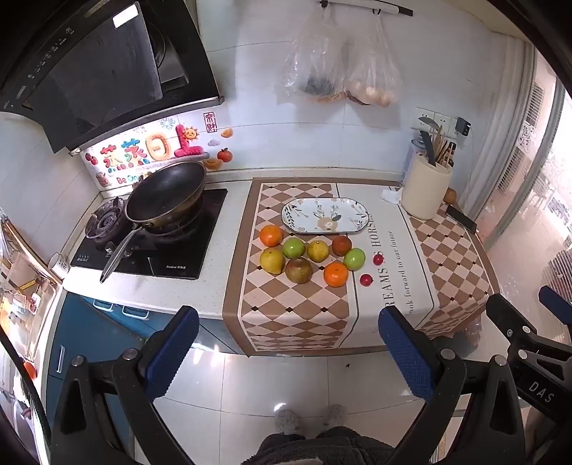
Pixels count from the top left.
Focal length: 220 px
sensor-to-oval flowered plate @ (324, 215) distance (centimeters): 68.6
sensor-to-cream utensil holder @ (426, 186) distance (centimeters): 58.4
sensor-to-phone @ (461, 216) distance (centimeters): 66.8
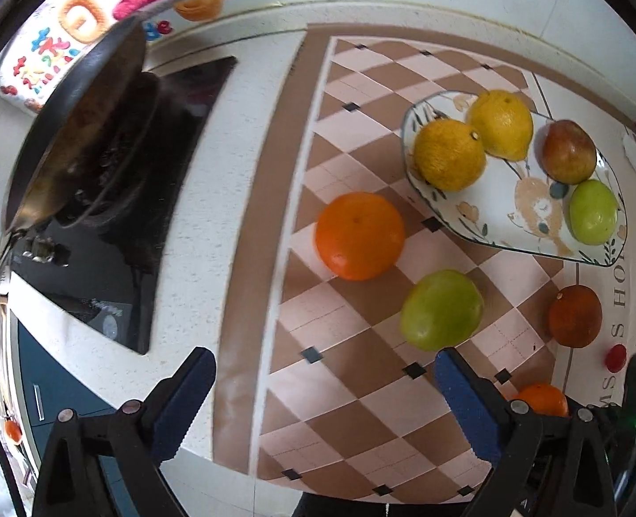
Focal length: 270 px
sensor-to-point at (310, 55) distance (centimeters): 27.1
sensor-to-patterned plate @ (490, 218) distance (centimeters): 19.0
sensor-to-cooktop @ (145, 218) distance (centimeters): 25.6
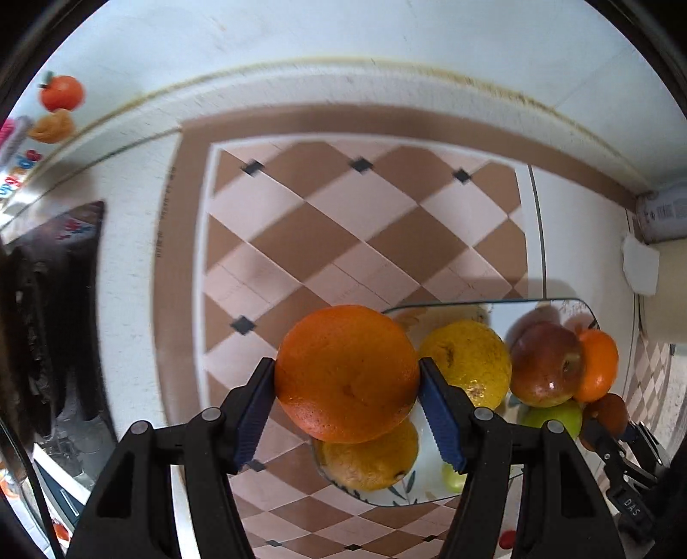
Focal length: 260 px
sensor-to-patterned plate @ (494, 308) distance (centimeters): 15.4
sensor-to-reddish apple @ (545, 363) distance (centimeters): 12.5
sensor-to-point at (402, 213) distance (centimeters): 17.9
